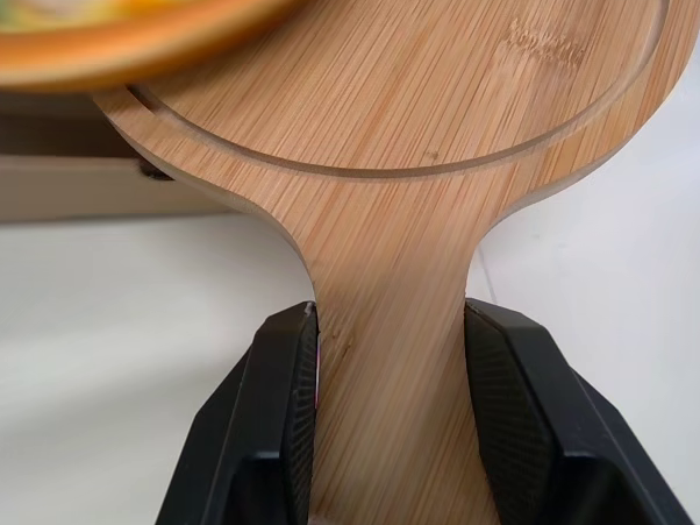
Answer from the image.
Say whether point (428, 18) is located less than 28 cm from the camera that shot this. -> yes
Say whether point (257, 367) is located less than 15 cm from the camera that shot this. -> yes
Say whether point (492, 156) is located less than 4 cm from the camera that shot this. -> no
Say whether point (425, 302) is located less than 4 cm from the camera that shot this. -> no
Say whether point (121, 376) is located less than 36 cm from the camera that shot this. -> yes
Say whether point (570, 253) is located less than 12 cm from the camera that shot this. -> no
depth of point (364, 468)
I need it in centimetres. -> 8.5
